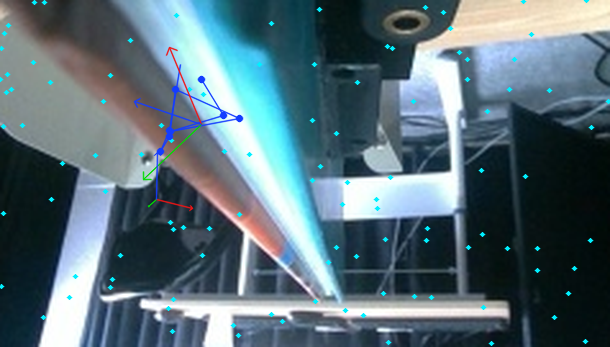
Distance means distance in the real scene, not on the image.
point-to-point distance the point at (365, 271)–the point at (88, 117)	1.82m.
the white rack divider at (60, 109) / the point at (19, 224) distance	1.27m.
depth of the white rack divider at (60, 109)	0.36m.
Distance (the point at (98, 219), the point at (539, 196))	1.88m.
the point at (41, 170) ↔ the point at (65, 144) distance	1.30m.
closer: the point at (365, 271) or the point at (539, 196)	The point at (539, 196).
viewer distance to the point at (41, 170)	1.55m.
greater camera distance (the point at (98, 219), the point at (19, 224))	The point at (98, 219).
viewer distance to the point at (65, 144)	0.37m.
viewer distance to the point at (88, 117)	0.38m.
